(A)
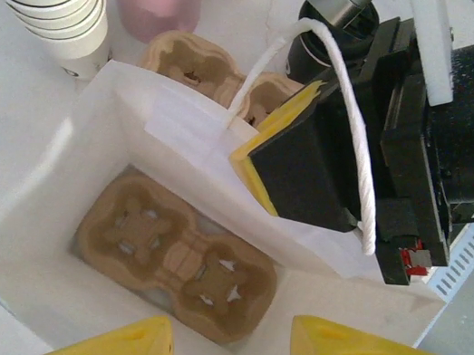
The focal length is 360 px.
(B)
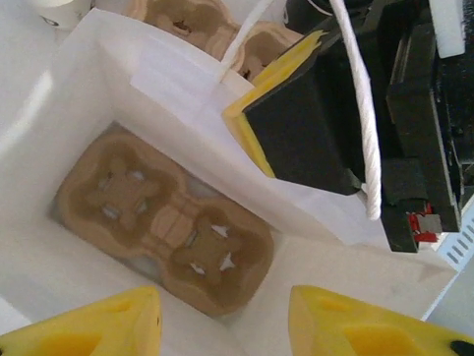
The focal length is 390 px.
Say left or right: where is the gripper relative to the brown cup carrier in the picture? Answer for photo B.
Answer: right
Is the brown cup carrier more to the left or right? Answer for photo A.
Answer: left
